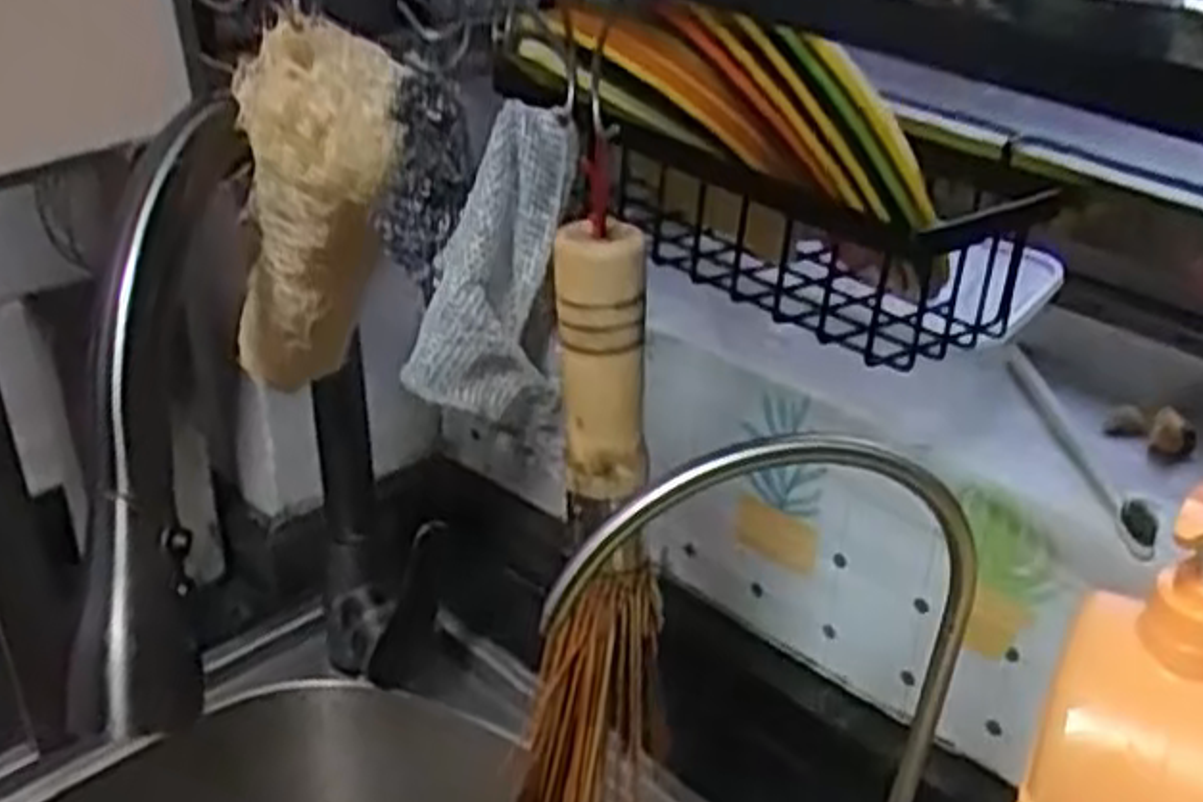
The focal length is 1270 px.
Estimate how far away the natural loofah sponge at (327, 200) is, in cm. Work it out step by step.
Edges: (301, 9), (288, 393)
Actual size ≈ 16.0 cm
Size in the image = √((301 - 288)² + (393 - 9)²) = 384 px
Depth = focal length × actual size / size in the image = 1270 × 16.0 / 384 = 52.9 cm
